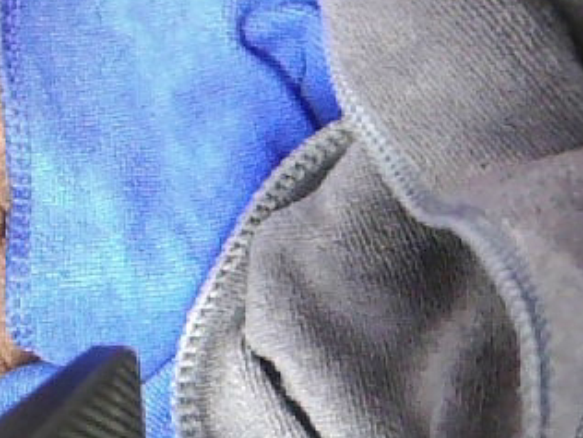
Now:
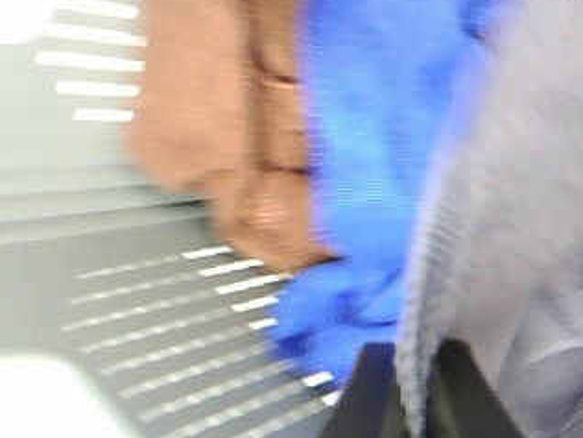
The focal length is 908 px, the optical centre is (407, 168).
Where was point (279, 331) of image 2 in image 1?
out of view
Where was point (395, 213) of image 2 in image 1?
[136, 303]
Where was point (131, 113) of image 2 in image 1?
out of view
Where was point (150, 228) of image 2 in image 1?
out of view
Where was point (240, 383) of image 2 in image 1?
out of view
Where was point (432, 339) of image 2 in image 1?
moved
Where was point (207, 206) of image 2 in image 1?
out of view
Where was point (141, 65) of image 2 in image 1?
out of view
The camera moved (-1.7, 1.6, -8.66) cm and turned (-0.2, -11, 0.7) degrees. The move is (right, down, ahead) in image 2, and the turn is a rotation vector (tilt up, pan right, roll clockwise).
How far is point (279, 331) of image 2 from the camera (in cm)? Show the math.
Match in image 1: out of view, so can't triangulate
Depth: about 33.4 cm
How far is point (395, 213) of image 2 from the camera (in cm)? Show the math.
Match in image 1: (136, 303)
Lens distortion: small
Without the rotation = (136, 303) rotated by (0.2, 11, -0.7) degrees = (319, 297)
Disparity in y = 297 - 213 = 84 px
Pixels from centre = 297 - 168 = 129 px
Depth = (focal length * move down - pixels from centre * move ahead) / disparity = (908 * 1.6 - 129 * (-8.66)) / 84 = (1452.8 - (-1117.14)) / 84 = 2569.94 / 84 = 30.6 cm
